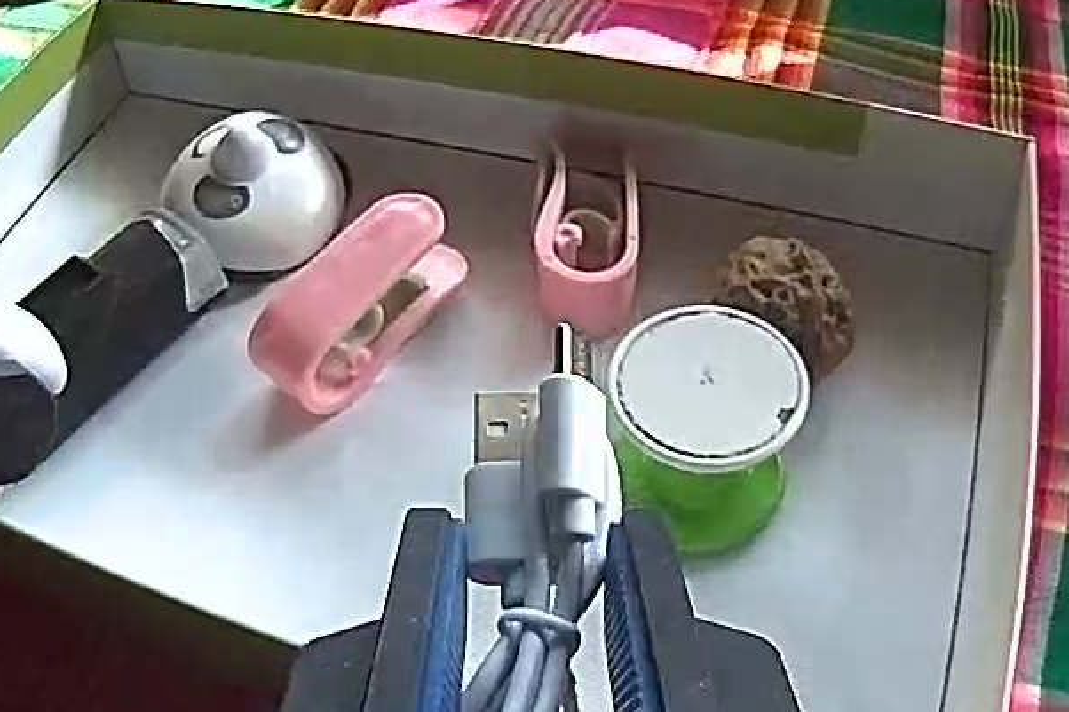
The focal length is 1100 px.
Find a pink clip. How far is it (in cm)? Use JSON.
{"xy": [336, 324], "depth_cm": 20.9}
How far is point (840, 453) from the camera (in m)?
0.205
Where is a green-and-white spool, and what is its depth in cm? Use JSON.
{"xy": [711, 389], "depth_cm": 17.9}
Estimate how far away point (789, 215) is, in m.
0.249
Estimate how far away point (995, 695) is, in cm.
14.0
